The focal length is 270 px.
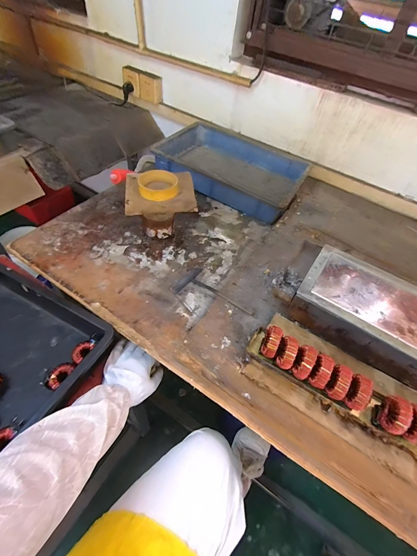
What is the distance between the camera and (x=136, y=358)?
20.60 inches

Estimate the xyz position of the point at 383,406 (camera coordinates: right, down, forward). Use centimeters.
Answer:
(27.5, 20.2, 42.1)

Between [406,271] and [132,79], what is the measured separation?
3.635ft

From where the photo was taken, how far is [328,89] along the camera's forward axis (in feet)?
2.49

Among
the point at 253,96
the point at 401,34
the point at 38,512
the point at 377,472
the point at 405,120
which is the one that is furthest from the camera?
the point at 253,96

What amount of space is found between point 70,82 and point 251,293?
1252mm

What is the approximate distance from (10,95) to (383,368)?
4.958 feet

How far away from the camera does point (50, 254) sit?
595 millimetres

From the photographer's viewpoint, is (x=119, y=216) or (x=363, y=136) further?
(x=363, y=136)

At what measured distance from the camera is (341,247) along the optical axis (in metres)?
0.69

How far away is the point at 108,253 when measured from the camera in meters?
0.62

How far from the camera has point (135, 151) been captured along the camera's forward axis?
3.796ft

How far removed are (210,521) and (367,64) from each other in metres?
1.04

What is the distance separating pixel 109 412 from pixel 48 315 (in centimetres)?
31.3

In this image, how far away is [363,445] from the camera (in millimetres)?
405

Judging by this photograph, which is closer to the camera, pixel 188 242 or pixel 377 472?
pixel 377 472

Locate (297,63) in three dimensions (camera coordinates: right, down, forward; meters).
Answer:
(0.252, -0.609, 0.761)

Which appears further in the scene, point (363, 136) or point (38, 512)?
point (363, 136)

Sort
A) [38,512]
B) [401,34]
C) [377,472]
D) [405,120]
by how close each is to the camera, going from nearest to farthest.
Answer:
1. [38,512]
2. [377,472]
3. [401,34]
4. [405,120]

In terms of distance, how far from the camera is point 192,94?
0.97 m

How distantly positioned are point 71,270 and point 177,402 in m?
0.80

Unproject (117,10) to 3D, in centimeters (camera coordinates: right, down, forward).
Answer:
(-30.3, -88.8, 89.0)

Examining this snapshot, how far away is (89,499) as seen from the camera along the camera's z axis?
75.2 centimetres
